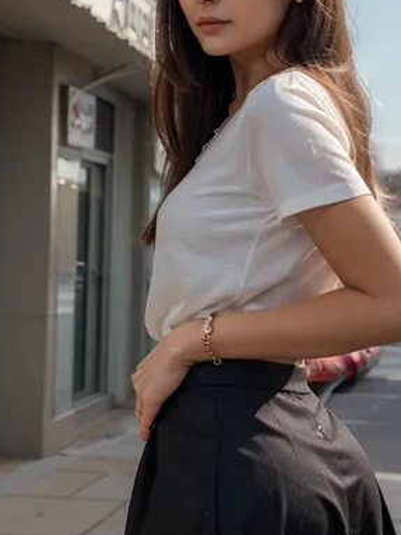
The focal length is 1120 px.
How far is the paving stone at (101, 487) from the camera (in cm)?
709.4
